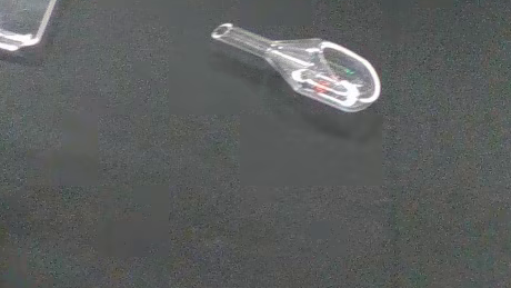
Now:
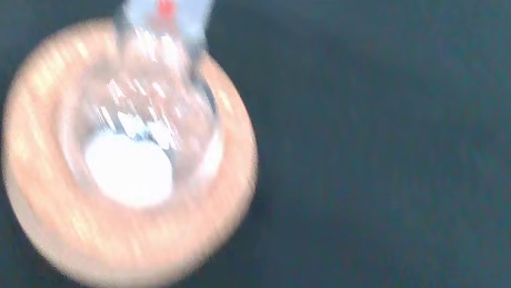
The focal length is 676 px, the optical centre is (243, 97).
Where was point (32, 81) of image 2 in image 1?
out of view
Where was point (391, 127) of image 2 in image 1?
[123, 229]
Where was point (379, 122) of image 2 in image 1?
[112, 226]
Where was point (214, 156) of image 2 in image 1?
out of view
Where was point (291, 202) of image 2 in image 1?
out of view
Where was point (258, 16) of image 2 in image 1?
[6, 147]
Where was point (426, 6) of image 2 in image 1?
[172, 119]
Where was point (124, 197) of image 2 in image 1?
out of view
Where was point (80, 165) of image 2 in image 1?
out of view
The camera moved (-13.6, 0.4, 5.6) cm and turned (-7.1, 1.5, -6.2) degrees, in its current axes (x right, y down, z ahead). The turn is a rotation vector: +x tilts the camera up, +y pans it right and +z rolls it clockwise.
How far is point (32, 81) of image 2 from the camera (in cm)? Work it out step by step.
Same point in image 1: out of view, so can't triangulate
Depth ≈ 20.9 cm
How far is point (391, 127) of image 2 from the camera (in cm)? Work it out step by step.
Same point in image 1: (123, 229)
Lens distortion: small
Corrected for the turn = (123, 229) rotated by (7.1, -1.5, 6.2) degrees = (98, 130)
Parallax in x = 98 − 391 = -293 px
Pixels from centre = 98 − 243 = -145 px
Depth = (focal length × move right − pixels from centre × move ahead) / parallax = (676 × (-13.6) − (-145) × 5.6) / (-293) = (-9193.6 − (-812)) / (-293) = -8381.6 / (-293) = 28.6 cm
